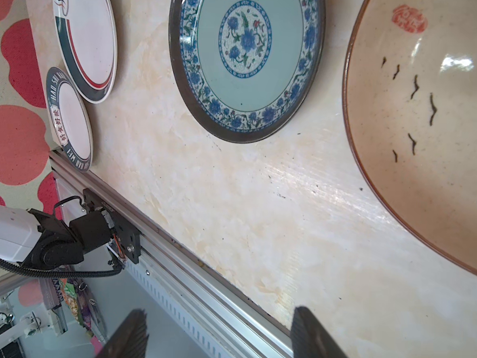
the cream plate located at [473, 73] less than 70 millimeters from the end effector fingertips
no

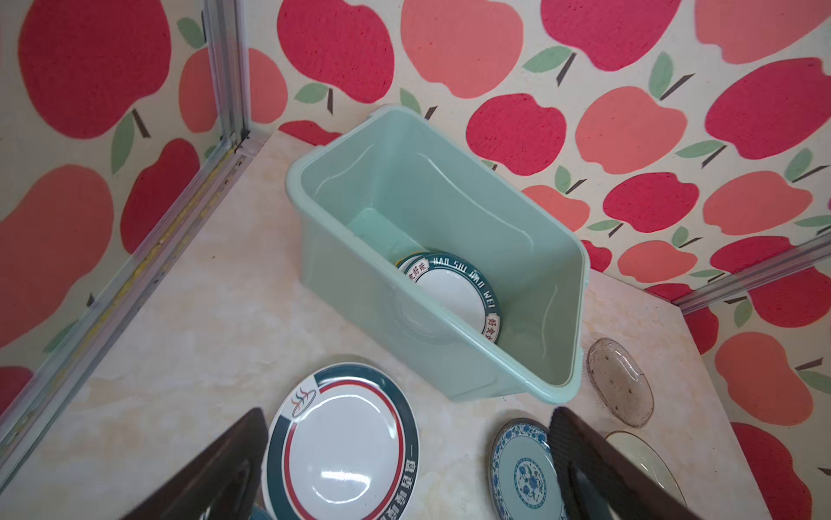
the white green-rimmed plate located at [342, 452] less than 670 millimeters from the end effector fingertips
yes

